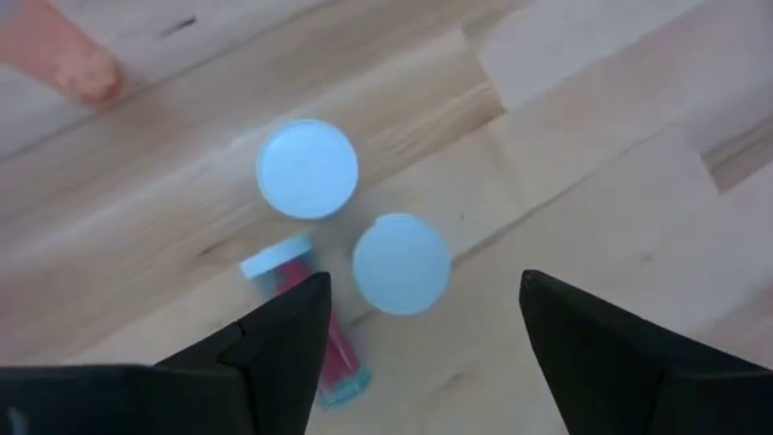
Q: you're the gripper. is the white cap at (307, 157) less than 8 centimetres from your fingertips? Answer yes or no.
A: Yes.
